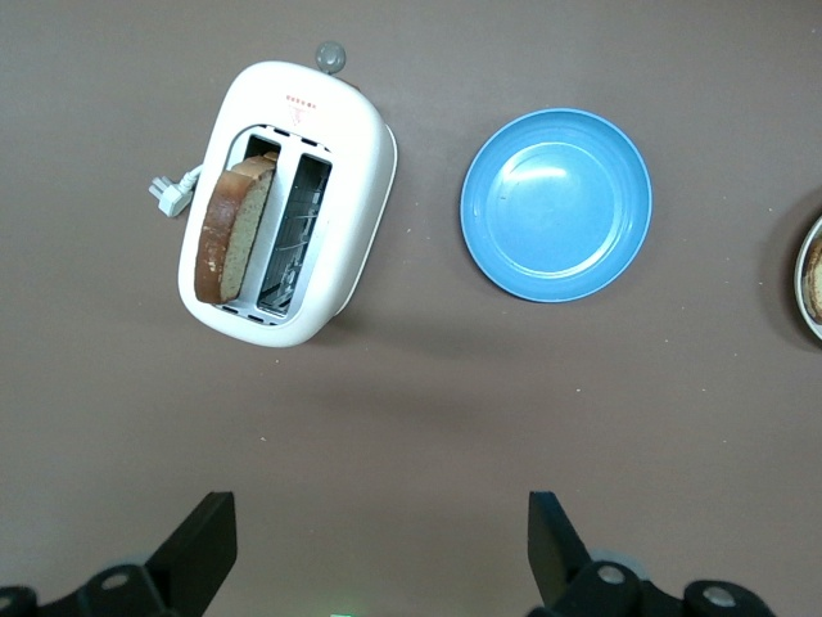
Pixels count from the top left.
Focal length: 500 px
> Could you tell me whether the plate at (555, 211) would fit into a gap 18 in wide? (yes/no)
yes
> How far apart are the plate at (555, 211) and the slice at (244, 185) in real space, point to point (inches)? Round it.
As the crow flies, the plate at (555, 211) to the slice at (244, 185) is 13 in.
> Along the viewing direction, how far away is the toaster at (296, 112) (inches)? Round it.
As far as I can tell, the toaster at (296, 112) is 15 in from the camera.
